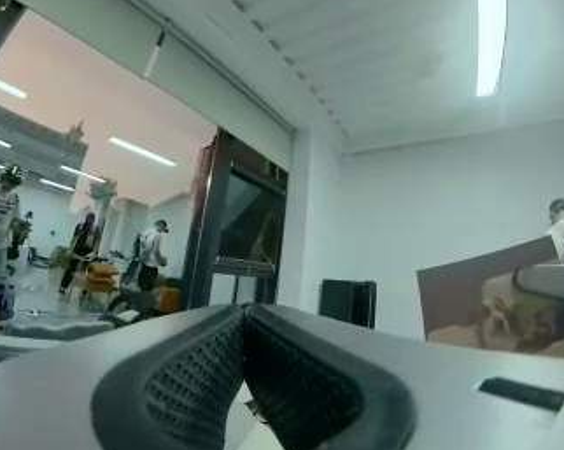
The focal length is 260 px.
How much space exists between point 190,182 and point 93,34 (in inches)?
49.12

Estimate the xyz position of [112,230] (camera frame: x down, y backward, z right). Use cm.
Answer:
(6.5, -146.3, -104.5)

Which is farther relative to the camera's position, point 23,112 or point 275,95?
point 275,95

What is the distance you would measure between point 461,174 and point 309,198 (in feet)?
6.23

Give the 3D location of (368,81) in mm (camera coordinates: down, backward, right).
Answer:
(-1411, -2409, 920)

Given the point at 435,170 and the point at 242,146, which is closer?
the point at 242,146

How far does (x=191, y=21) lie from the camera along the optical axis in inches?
56.17

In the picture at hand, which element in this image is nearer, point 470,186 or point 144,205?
point 144,205

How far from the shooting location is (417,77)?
227.1 centimetres

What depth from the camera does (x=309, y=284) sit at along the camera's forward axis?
8.791 ft

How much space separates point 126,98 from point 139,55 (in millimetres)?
320

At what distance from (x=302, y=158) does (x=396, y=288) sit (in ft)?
6.07

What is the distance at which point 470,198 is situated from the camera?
9.233 feet

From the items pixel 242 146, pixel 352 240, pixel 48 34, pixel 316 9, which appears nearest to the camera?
pixel 48 34

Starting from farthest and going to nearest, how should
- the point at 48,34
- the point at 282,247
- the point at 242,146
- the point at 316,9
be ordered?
the point at 282,247, the point at 242,146, the point at 316,9, the point at 48,34

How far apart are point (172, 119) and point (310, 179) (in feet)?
4.99

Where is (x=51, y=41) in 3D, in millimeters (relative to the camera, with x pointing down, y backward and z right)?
(-1012, -926, -1297)

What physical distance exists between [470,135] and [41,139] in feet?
13.60

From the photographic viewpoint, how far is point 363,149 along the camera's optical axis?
3.43 m

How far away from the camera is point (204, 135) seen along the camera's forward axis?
6.751 ft

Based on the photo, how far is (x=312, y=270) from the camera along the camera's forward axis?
108.22 inches

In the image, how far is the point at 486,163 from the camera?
9.060ft

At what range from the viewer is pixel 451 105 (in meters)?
2.63
